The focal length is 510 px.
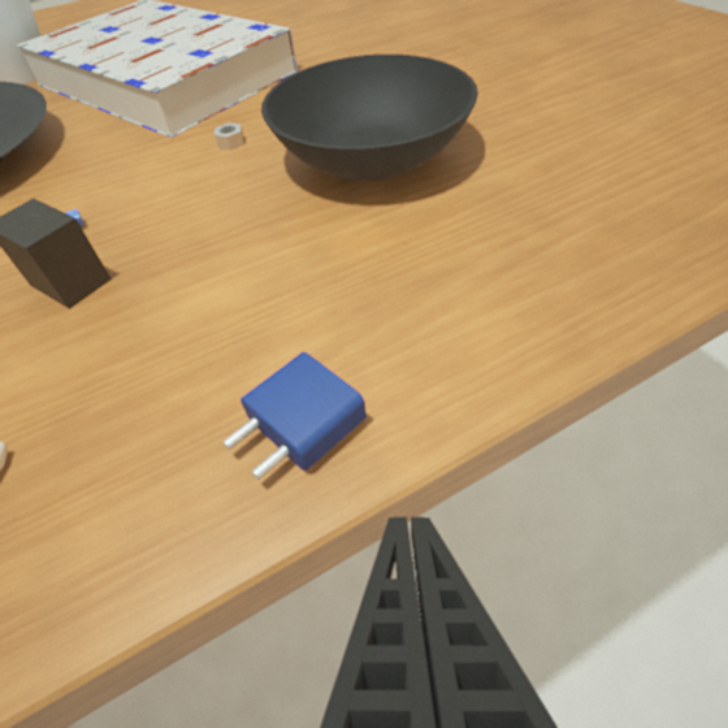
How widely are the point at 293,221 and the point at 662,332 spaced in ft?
0.687

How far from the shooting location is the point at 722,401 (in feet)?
3.495

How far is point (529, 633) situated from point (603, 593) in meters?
0.146

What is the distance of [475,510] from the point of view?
0.953m

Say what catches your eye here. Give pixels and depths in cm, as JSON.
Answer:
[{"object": "bowl", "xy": [369, 113], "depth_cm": 37.6}, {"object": "nut", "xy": [229, 135], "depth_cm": 36.8}, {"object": "book", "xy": [161, 63], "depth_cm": 40.6}, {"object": "charger", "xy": [300, 412], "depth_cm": 19.6}, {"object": "block", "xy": [52, 252], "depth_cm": 25.4}]

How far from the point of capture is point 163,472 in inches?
8.05

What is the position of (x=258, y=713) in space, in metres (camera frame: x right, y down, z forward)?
(-0.162, 0.533, 0.773)

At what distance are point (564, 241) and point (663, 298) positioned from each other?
0.060 metres

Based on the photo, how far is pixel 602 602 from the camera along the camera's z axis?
0.836 m

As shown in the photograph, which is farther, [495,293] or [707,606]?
[707,606]

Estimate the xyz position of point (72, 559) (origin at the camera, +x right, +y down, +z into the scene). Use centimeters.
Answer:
(-10.6, 7.1, 18.4)

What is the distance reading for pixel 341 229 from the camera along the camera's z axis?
302 millimetres

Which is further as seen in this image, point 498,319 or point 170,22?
point 170,22

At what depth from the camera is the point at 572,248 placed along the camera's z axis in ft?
0.901

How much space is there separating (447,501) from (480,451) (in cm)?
80.8

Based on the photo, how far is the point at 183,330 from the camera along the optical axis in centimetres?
25.6

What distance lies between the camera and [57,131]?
0.418m

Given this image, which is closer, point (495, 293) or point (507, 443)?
point (507, 443)
